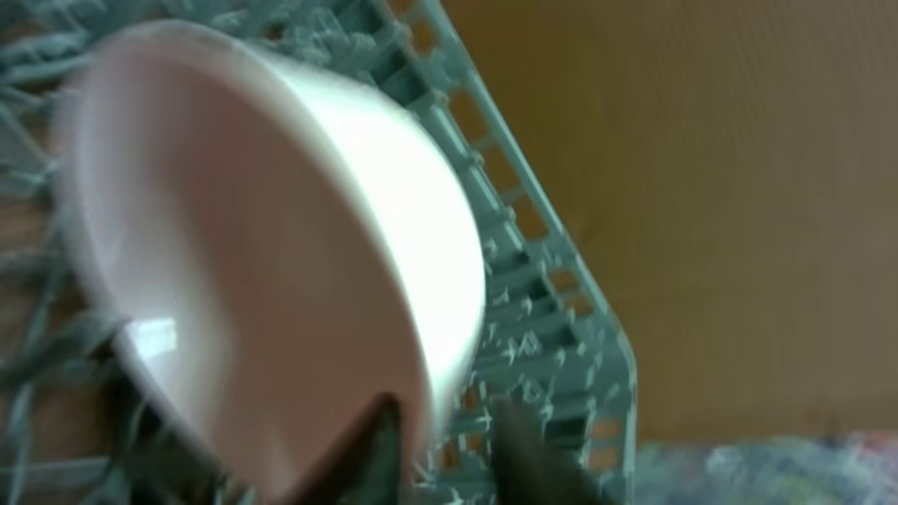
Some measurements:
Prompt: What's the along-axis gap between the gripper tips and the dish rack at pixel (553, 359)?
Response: Estimated 287 millimetres.

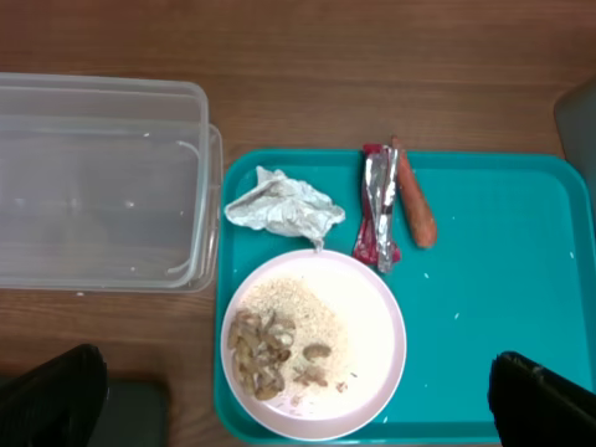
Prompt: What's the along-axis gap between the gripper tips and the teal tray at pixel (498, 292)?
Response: Estimated 293 millimetres.

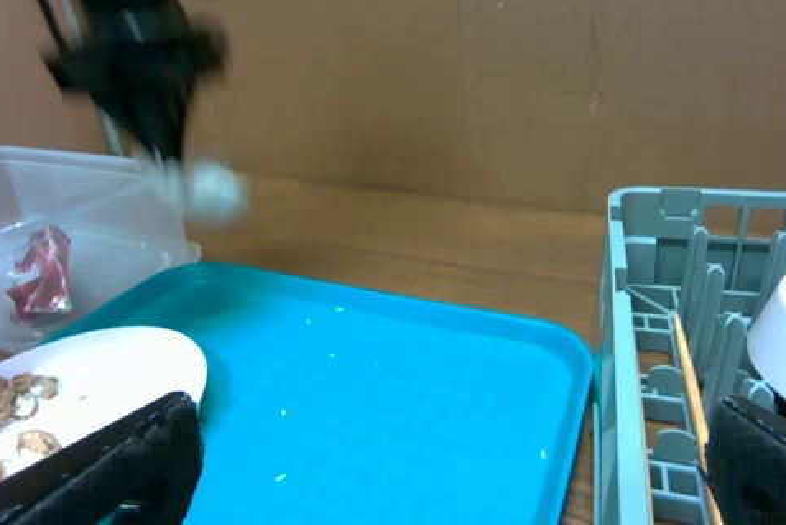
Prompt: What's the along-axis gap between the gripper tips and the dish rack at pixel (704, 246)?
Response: Estimated 276 millimetres.

